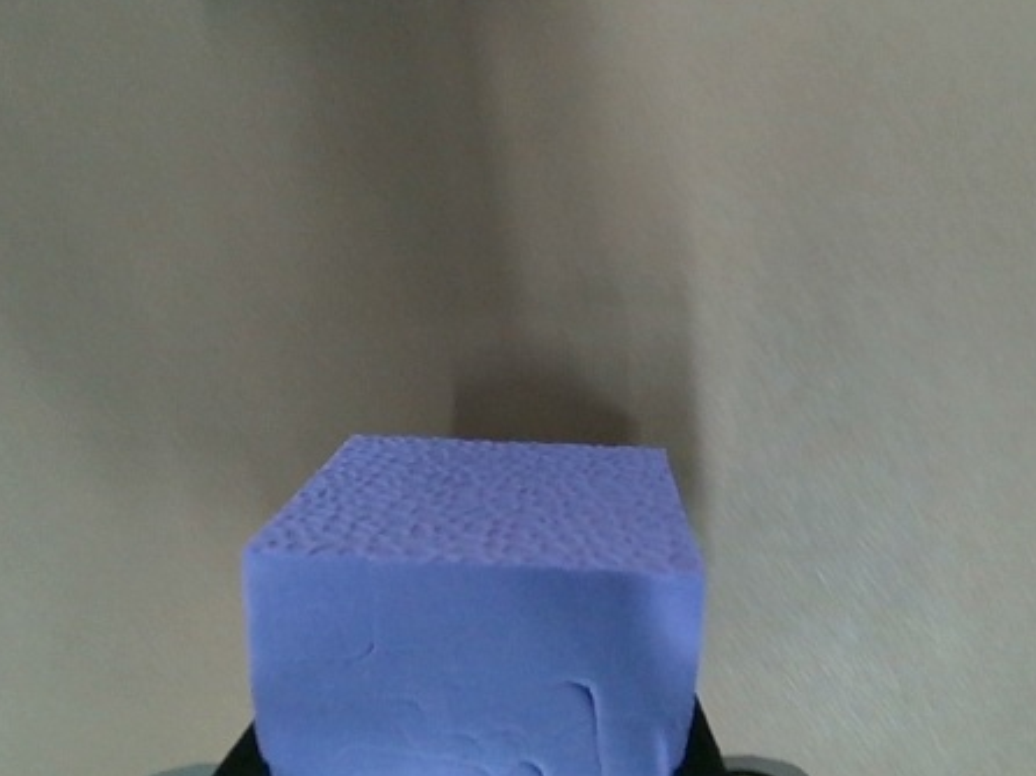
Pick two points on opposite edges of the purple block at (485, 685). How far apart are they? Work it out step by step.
True size ≈ 5.6 cm
Edge pixels: (252, 685), (693, 685)
Size in the image = 693 - 252 = 441 px
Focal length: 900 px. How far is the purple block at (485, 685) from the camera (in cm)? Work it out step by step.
Distance = focal length * true size / size in the image = 900 * 5.6 / 441 = 11.4 cm
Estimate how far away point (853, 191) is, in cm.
17.5
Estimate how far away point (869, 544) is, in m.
0.185
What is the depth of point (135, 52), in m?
0.179
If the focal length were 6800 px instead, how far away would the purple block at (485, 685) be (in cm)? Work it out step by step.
Distance = focal length * true size / size in the image = 6800 * 5.6 / 441 = 86.3 cm
